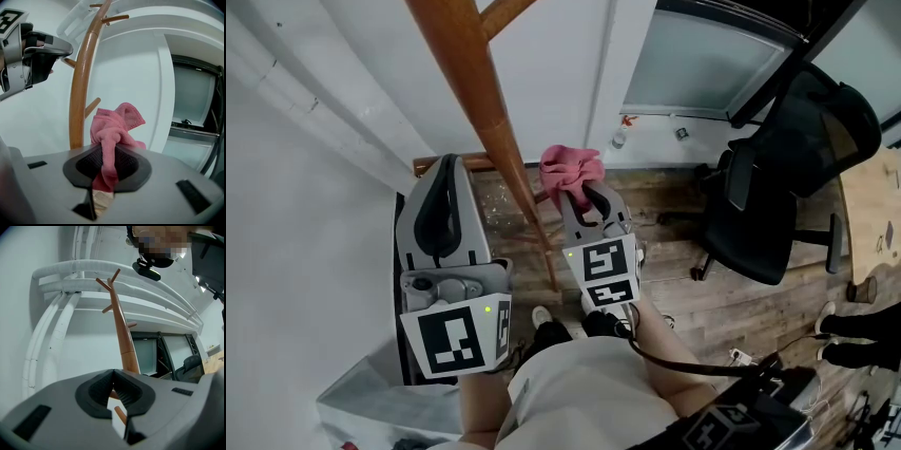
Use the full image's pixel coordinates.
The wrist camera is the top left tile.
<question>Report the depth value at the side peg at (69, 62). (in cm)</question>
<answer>Roughly 11.0 centimeters.</answer>
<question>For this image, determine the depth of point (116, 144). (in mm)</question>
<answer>Approximately 94 millimeters.</answer>
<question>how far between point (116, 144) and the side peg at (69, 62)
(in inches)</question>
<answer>Close to 7.4 inches.</answer>
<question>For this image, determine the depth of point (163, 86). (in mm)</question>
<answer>It's 357 millimeters away.</answer>
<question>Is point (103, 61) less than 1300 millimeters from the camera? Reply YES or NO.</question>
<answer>YES</answer>
